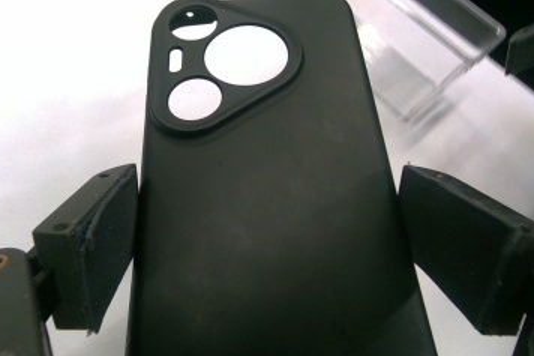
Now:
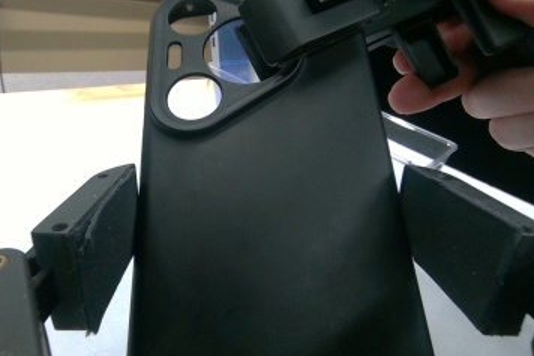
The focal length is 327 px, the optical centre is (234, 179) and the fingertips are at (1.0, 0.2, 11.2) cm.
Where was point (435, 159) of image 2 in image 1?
[479, 50]
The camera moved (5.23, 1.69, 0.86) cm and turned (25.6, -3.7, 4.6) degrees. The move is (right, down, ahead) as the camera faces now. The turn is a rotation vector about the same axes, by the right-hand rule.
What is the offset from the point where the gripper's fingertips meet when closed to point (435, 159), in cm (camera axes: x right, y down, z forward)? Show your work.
Same point in image 1: (479, 50)
Lens distortion: small
Without the rotation = (479, 50) rotated by (-25.6, 3.7, -4.6) degrees = (486, 181)
Shift in x = 486 - 435 = 51 px
Pixels from centre = 486 - 234 = 252 px
Depth = (focal length * move right - pixels from centre * move ahead) / shift = (327 * 5.23 - 252 * 0.86) / 51 = (1710.21 - 216.72) / 51 = 1493.49 / 51 = 29.3 cm
Right of the camera ~ 18.3 cm
Down from the camera ~ -1.7 cm
Offset = (right, down, depth) - fingertips = (18.3, -1.7, 29.3) - (1.0, 0.2, 11.2) = (17.3, -1.9, 18.1) cm
Would the fingertips close on that exact spot? no
